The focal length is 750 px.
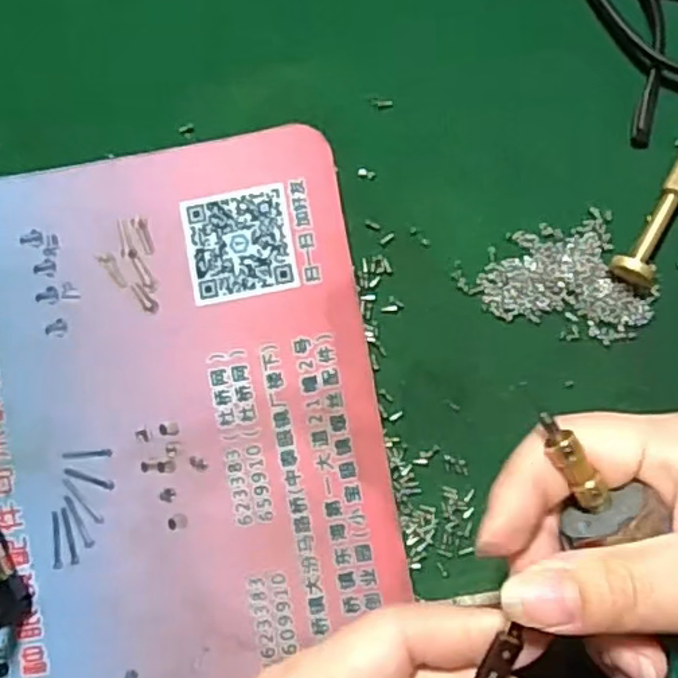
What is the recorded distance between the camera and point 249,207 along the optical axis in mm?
275

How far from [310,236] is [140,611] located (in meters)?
0.15

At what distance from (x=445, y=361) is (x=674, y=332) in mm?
83

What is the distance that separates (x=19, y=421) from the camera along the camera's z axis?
27.4 cm

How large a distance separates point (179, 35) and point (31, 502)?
0.596 feet

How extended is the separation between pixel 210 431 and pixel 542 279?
0.13 m

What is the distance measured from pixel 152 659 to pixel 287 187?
17.7 centimetres

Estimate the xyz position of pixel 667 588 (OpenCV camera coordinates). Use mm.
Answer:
(76, 58, 178)

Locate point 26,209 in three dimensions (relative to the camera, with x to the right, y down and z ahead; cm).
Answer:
(-11.5, -4.7, 27.4)

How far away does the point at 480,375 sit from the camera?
276mm

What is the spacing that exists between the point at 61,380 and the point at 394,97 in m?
0.16

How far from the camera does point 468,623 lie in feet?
0.67

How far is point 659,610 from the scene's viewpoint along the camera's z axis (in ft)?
0.58

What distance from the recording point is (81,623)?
0.27 meters

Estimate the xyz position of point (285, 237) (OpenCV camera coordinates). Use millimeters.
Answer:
(-20, -36, 272)

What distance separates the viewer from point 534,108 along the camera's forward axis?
278 millimetres

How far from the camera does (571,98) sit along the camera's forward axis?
278 millimetres

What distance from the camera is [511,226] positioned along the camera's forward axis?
27.7cm
